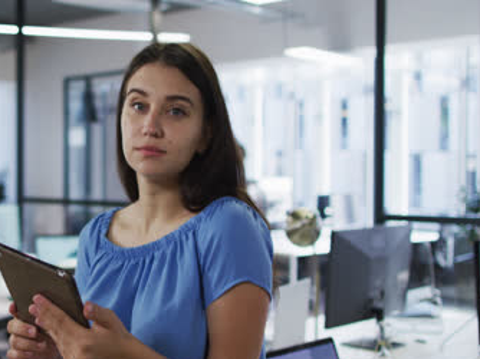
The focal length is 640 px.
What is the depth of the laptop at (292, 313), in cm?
217.8
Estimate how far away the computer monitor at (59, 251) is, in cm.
433.6
